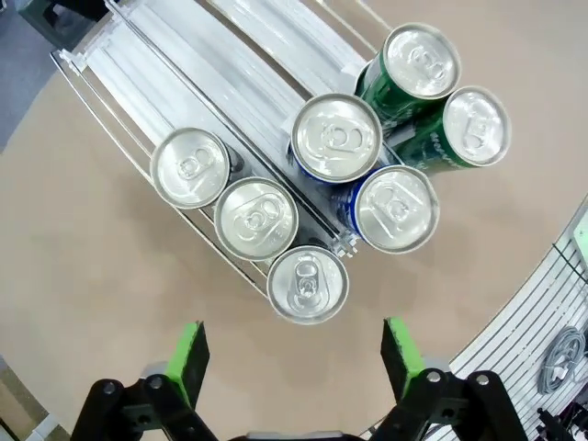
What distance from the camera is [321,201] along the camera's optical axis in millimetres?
317

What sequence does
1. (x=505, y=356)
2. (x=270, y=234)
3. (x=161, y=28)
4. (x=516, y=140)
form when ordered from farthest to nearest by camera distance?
1. (x=505, y=356)
2. (x=516, y=140)
3. (x=161, y=28)
4. (x=270, y=234)

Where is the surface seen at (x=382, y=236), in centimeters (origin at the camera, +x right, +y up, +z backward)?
(5.0, -0.8, -18.5)

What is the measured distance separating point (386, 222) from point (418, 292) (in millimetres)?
187

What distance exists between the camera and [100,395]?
0.267 feet

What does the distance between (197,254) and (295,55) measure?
0.224 meters

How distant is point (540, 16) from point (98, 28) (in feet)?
1.887

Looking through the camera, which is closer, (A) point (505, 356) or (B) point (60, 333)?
(B) point (60, 333)

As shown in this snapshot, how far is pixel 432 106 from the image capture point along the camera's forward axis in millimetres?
189

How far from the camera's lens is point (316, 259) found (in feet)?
0.665

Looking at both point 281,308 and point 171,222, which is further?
point 171,222

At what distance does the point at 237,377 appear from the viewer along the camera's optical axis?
34.2 cm

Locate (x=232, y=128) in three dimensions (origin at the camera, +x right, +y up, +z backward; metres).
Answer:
(-0.061, 0.092, -0.309)

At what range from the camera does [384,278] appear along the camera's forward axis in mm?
333

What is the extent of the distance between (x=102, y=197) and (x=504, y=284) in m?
0.473

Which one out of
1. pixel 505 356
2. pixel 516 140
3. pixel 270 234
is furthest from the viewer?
pixel 505 356

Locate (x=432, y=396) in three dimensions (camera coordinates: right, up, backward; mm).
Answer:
(42, -53, -85)

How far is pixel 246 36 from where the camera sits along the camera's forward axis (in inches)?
11.86

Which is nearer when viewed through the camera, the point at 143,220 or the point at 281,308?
the point at 281,308

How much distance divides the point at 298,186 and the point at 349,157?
138 millimetres

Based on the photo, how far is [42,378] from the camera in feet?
1.122

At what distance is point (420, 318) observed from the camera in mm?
338

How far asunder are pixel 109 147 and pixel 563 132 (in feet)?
1.817
